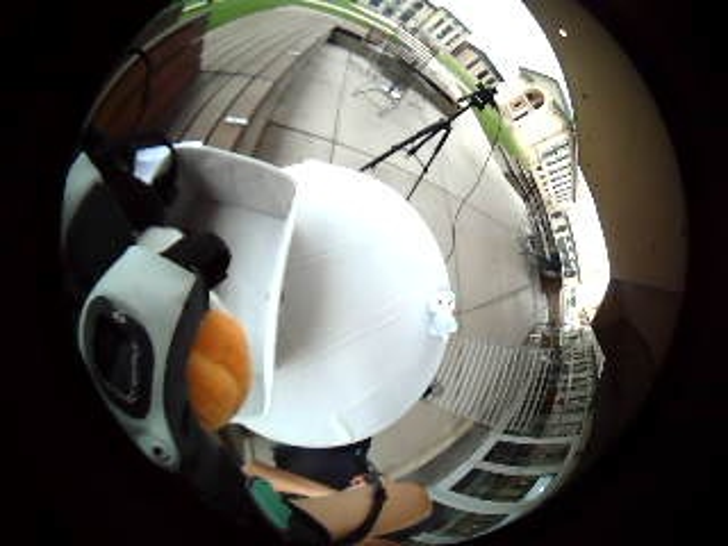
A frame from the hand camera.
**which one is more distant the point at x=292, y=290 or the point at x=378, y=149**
the point at x=378, y=149

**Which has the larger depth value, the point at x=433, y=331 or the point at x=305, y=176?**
the point at x=433, y=331

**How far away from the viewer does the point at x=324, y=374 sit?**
34.5 centimeters

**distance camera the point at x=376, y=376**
40.6 centimeters

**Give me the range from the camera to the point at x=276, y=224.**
33.2 centimeters

